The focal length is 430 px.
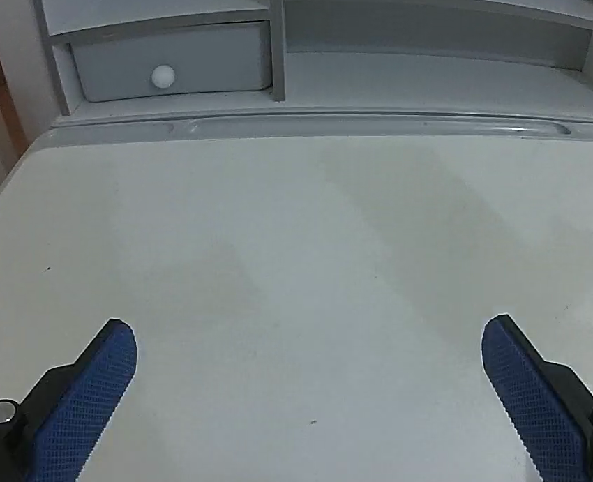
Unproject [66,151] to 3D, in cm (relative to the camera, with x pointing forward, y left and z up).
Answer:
(38.0, 23.1, 8.5)

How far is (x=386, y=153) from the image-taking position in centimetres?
36.6

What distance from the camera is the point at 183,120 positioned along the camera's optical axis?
1.355 ft

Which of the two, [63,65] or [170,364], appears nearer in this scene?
[170,364]

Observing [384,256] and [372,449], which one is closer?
[372,449]

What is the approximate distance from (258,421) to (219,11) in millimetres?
352

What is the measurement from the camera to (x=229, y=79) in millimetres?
428

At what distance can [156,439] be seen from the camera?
198 millimetres

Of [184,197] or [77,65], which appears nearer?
[184,197]

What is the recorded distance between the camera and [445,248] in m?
0.286

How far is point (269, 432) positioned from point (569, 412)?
6.47 inches

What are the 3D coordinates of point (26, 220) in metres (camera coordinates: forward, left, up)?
(0.311, 0.228, 0.013)

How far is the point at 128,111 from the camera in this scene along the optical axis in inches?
16.70

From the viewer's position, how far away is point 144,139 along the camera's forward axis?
0.388 meters

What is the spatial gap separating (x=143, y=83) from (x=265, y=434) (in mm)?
381

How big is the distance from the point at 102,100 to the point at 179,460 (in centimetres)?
40.6

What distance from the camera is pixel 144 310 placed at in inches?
10.02

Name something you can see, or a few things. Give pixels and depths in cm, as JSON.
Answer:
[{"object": "desk", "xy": [303, 236], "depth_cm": 29.8}]
